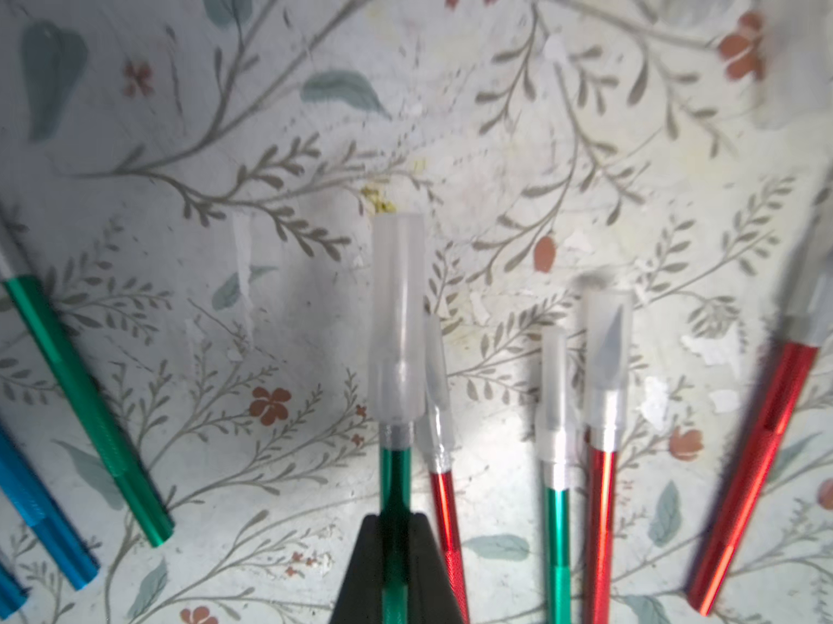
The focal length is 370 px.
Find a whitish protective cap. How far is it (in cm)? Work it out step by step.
Position in the image: (607, 304)
Edges: (606, 451), (609, 290)
Size in pixels = √((609 - 606)² + (451 - 290)²) = 161 px
Physical size ≈ 5.1 cm
Depth = focal length × physical size / size in pixels = 370 × 5.1 / 161 = 11.7 cm
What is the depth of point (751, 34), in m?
0.106
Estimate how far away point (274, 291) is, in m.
0.118
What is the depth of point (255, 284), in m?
0.118
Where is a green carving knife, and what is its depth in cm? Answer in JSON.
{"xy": [17, 277], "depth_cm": 11.4}
